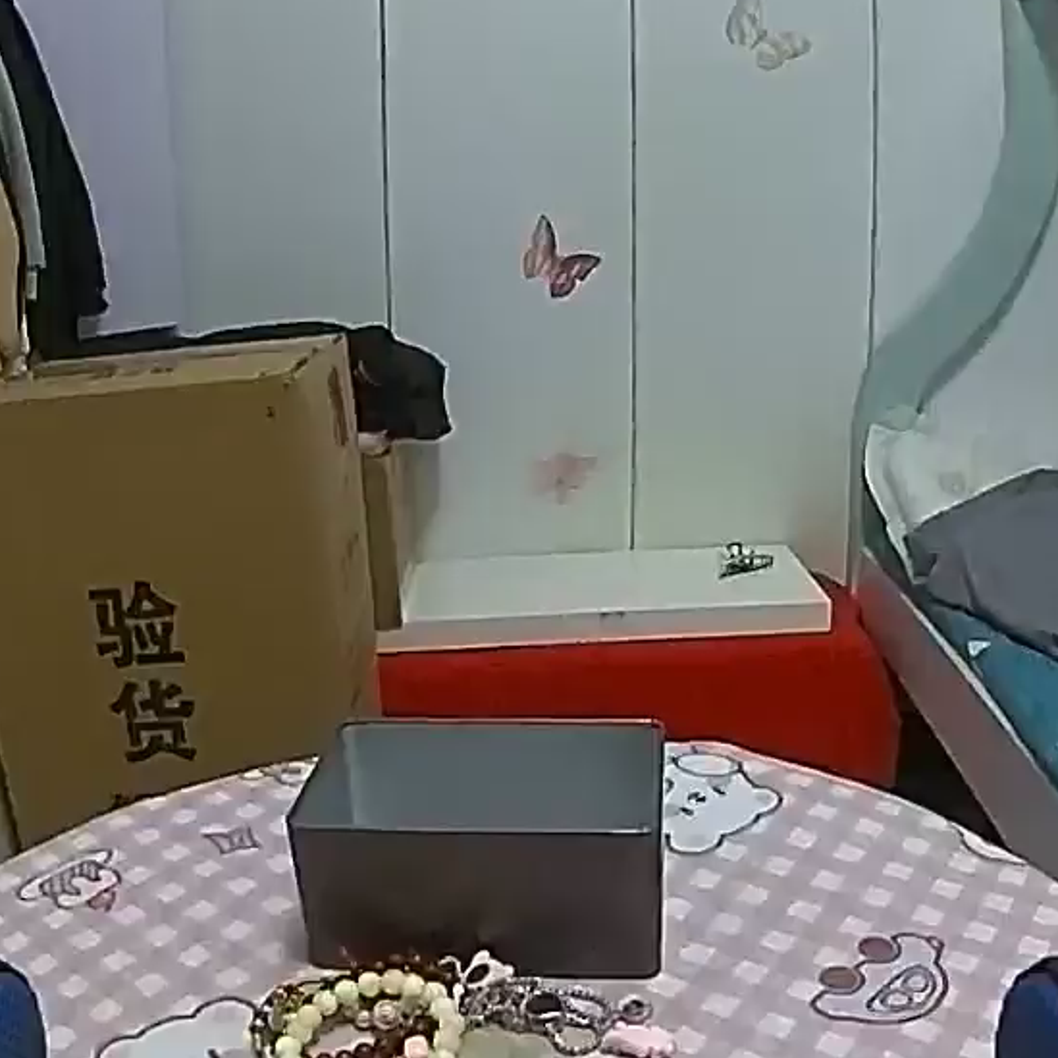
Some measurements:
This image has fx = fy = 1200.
Determine the physical width of the dark grey box. Answer in a sentence. The real width of the dark grey box is roughly 14.0 cm.
Camera-to-dark grey box range? Answer in a sentence. From the lens, the dark grey box is about 43.9 cm away.
